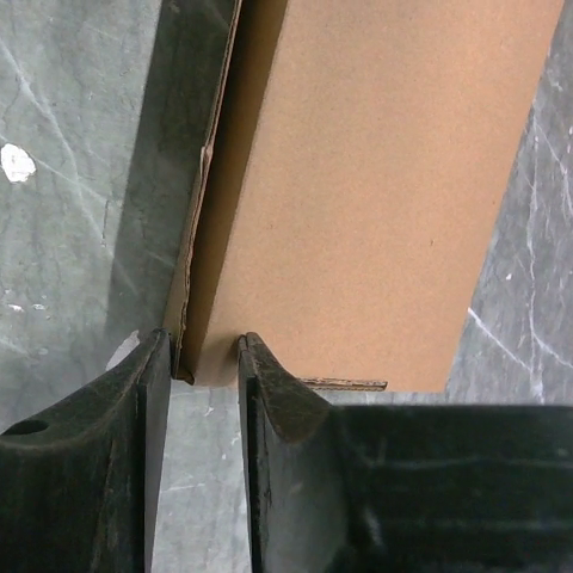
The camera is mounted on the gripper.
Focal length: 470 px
<question>What is the distance between the camera and the cardboard at (359, 160)? Round it. Tell me briefly.</question>
<answer>Depth: 16 centimetres.</answer>
<question>Lateral offset direction of the cardboard at (359, 160) relative to the TCP: left or right? Tell me briefly.</question>
<answer>Going by the photo, right.</answer>
